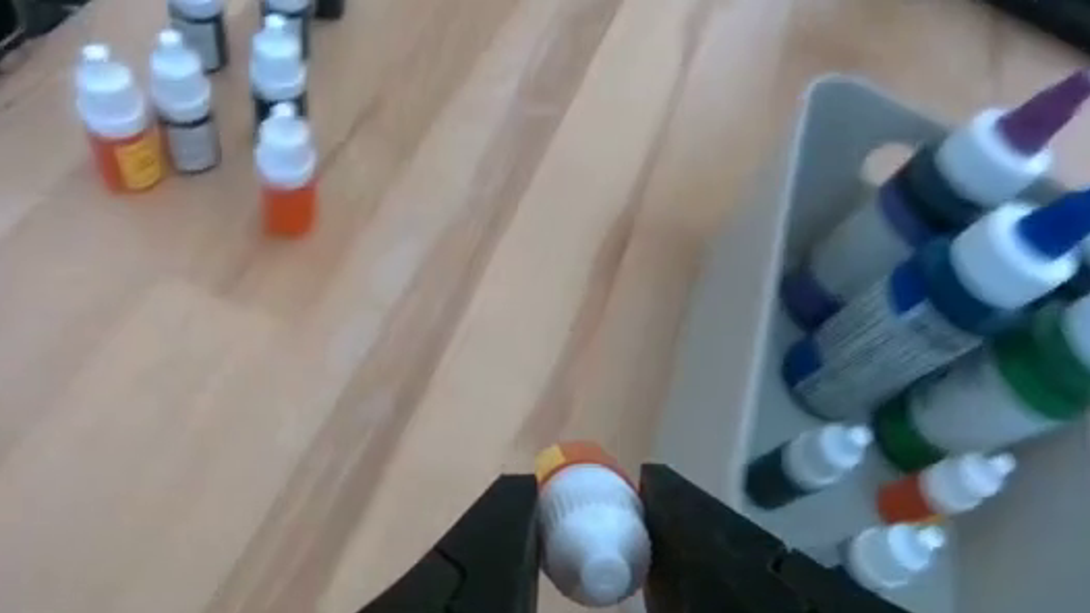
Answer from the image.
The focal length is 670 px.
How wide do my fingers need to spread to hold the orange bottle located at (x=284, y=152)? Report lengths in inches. 0.7
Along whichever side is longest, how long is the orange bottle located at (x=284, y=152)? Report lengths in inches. 1.7
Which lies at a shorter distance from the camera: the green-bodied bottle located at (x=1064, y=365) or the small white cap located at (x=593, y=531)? small white cap
